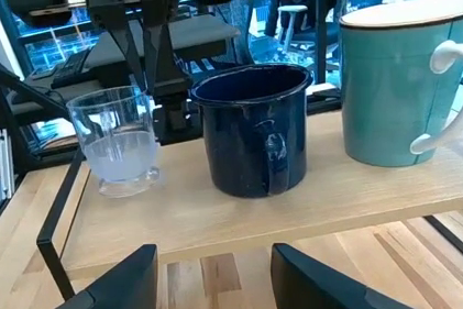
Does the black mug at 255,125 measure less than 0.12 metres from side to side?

yes

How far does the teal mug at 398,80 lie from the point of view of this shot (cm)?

26.7 centimetres

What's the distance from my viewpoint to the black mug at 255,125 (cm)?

26.6 centimetres

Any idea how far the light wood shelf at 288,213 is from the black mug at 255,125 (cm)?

7.6 centimetres

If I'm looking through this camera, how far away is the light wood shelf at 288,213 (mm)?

286 millimetres

